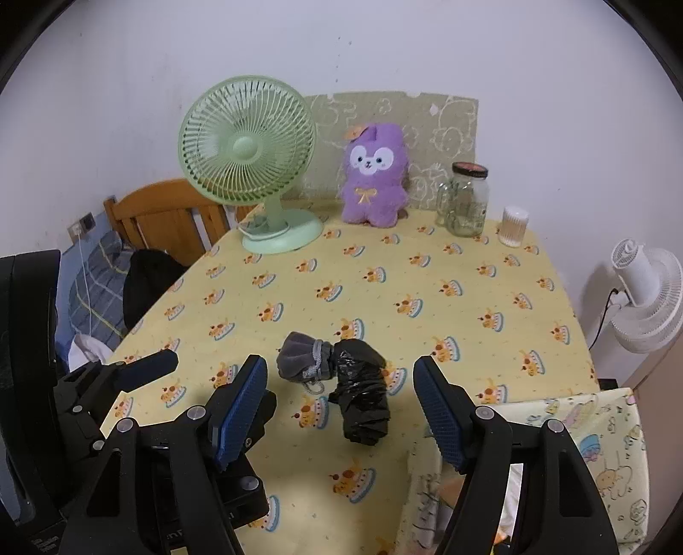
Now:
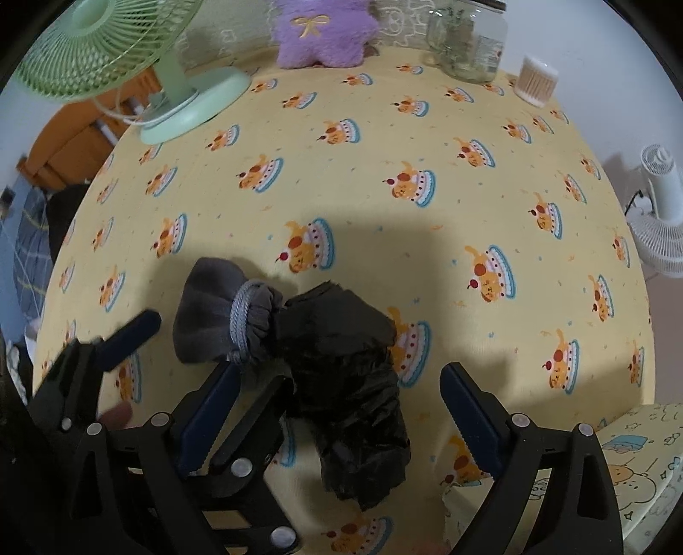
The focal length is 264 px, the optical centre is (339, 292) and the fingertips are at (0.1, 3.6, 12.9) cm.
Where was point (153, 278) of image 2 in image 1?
[257, 330]
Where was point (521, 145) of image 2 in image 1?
[486, 279]
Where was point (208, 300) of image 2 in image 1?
[299, 345]
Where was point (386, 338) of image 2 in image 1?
[382, 365]
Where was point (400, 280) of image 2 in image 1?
[394, 349]
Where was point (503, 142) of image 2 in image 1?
[473, 279]
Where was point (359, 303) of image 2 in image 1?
[368, 346]
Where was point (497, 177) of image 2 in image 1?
[461, 301]
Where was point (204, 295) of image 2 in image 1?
[297, 343]
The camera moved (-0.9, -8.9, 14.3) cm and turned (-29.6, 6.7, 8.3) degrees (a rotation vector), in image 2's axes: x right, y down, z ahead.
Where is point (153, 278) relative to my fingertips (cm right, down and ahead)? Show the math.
Match in image 1: (257, 330)
Lens distortion: too large to triangulate
Depth ≈ 16.2 cm
Right of the camera ≈ -14.0 cm
Down from the camera ≈ -1.0 cm
From the fingertips = (right, down, depth) - fingertips = (-14.0, -1.0, 16.2) - (0.1, 3.6, 12.9) = (-14.1, -4.6, 3.3) cm
Between the fingers? no
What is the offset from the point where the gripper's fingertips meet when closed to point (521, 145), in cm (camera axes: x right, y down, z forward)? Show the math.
Match in image 1: (486, 279)
Lens distortion: too large to triangulate
Depth ≈ 18.4 cm
Right of the camera ≈ 18.1 cm
Down from the camera ≈ -14.7 cm
From the fingertips = (right, down, depth) - fingertips = (18.1, -14.7, 18.4) - (0.1, 3.6, 12.9) = (18.0, -18.3, 5.5) cm
Between the fingers? no
